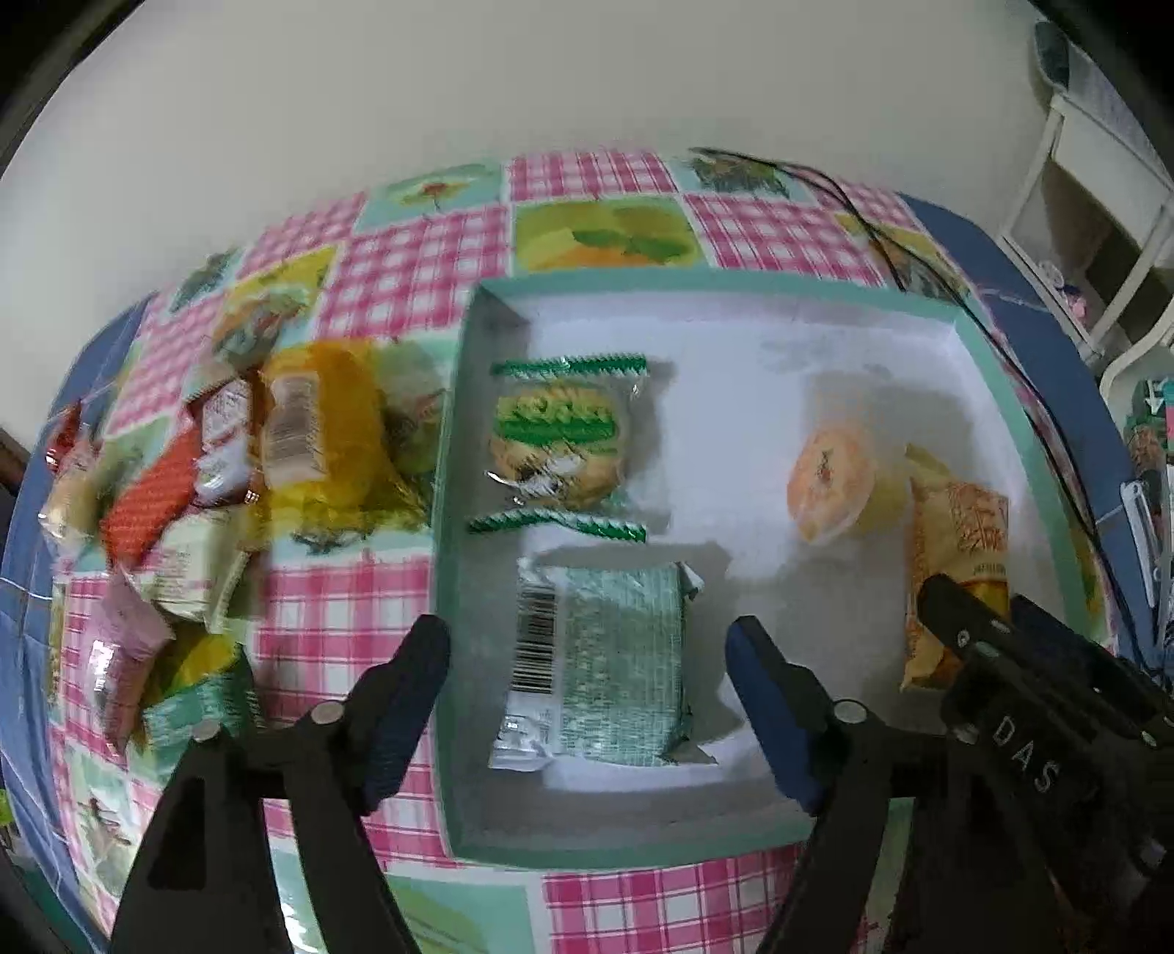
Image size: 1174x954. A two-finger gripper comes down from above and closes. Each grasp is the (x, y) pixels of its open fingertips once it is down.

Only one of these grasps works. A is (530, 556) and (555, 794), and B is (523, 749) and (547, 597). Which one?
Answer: A

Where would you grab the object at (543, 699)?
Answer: [[486, 671], [708, 669]]

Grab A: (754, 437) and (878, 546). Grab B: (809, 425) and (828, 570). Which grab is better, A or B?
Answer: B

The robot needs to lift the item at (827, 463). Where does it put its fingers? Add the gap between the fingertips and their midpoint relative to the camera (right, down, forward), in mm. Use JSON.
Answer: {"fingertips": [[817, 415], [822, 586]], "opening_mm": 73, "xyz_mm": [90, -4, 155]}

